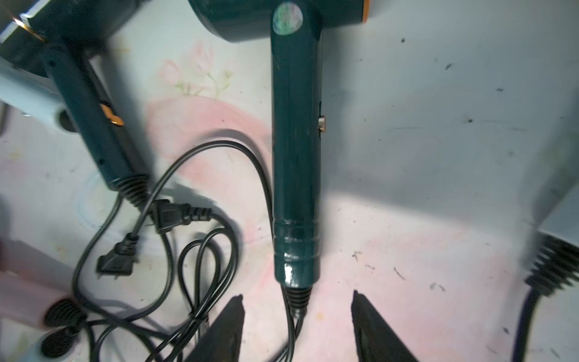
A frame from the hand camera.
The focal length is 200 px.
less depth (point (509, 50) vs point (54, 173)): Point (509, 50).
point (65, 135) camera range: 23.2 centimetres.
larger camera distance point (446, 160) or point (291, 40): Point (446, 160).
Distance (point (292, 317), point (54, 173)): 30.7 centimetres.
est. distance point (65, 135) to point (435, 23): 37.3 centimetres.
